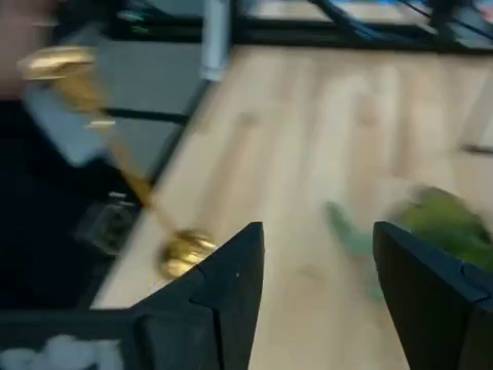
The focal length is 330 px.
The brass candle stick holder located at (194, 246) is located 11.2 in from the end effector's fingertips.
